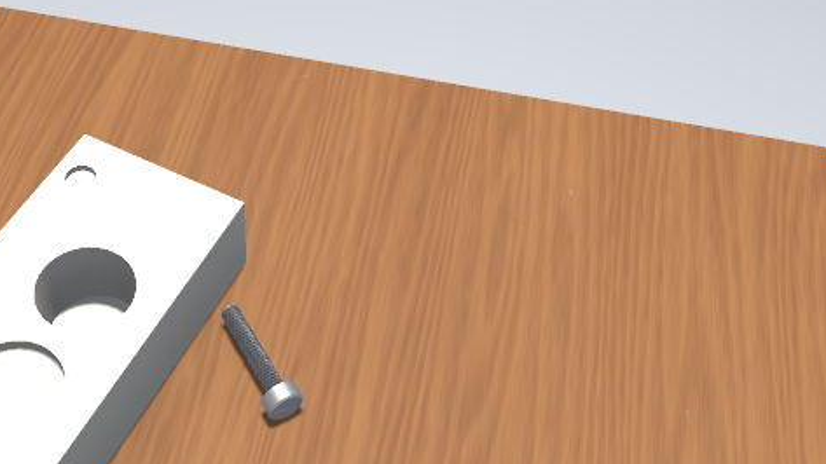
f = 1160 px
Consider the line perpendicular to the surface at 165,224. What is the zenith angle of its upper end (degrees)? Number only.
0
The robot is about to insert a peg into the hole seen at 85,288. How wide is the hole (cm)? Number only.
3.9
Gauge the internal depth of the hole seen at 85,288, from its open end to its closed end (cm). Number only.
3.4
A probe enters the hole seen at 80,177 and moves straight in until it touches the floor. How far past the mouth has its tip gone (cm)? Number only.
0.3
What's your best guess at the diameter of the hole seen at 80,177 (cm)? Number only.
1.3
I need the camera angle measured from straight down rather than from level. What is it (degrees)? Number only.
37
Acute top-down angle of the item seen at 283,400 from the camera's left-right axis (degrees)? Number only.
58
